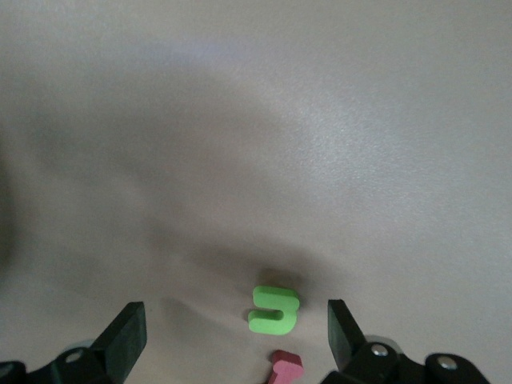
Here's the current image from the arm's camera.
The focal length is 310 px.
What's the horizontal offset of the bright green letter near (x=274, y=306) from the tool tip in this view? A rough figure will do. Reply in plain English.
Just about 0.02 m right.

